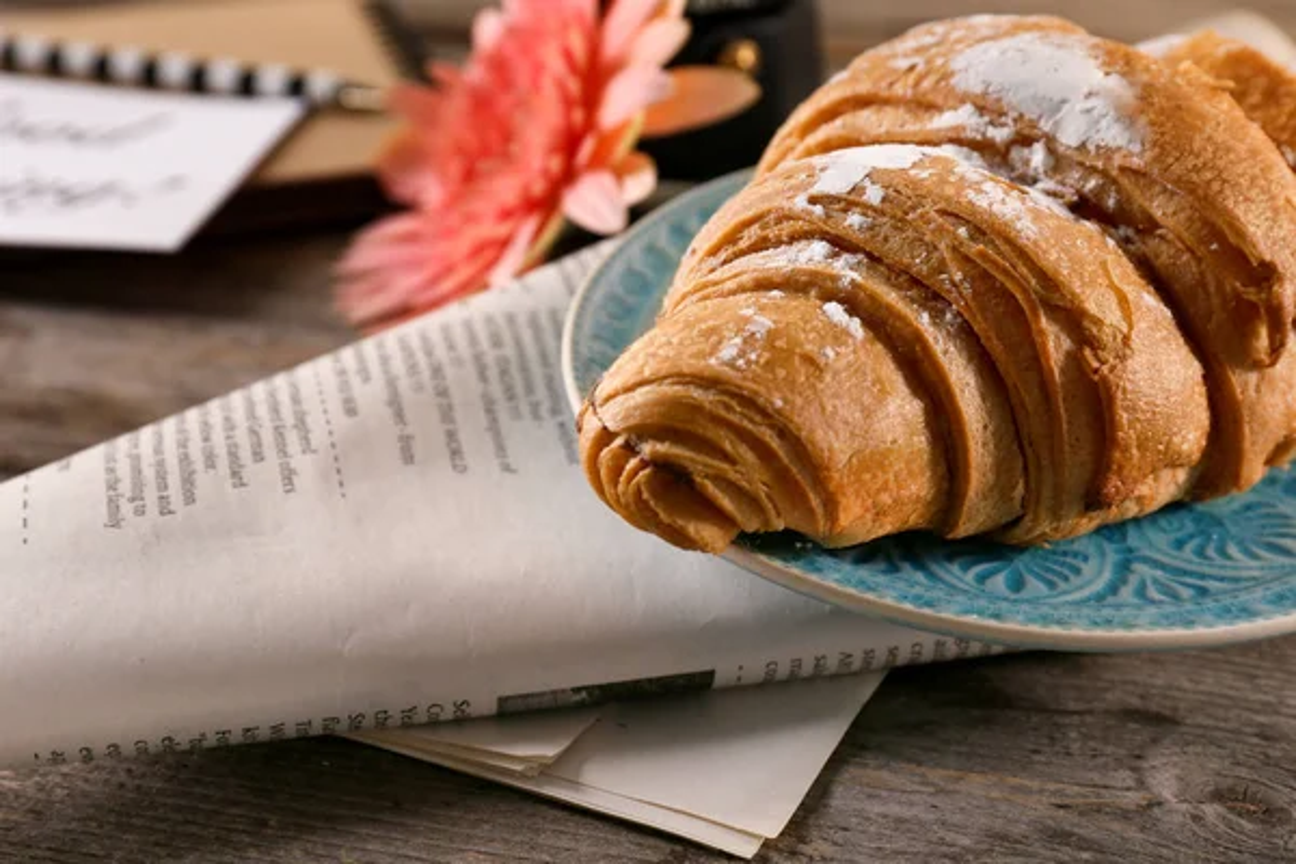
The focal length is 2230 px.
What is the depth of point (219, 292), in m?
0.68
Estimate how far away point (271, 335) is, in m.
0.65
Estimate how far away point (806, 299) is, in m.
0.46
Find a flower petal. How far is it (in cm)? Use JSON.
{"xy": [700, 100], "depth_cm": 63.8}
